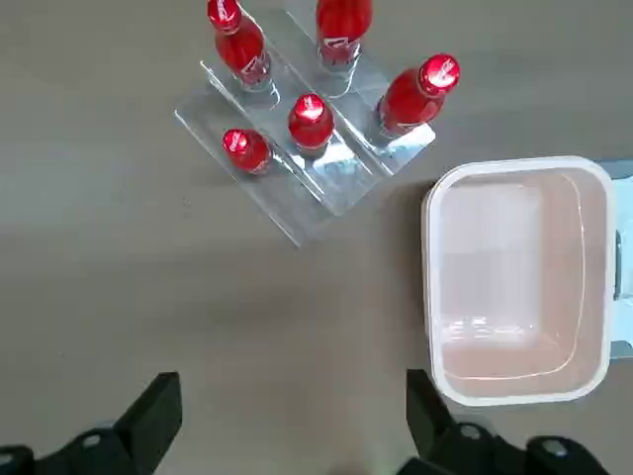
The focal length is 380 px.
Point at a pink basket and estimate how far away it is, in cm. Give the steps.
Position in the image: (599, 287)
Edges: (513, 160), (528, 403)
Apparent span = sqrt((528 - 513)**2 + (403 - 160)**2) = 243 px
Physical span ~ 33.9 cm
Depth = focal length * physical span / apparent span = 380 * 33.9 / 243 = 53.0 cm
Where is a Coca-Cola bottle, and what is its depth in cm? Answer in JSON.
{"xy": [312, 124], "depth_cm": 35.7}
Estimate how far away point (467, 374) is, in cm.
58.5
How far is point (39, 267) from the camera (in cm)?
65.2
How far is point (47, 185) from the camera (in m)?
0.632
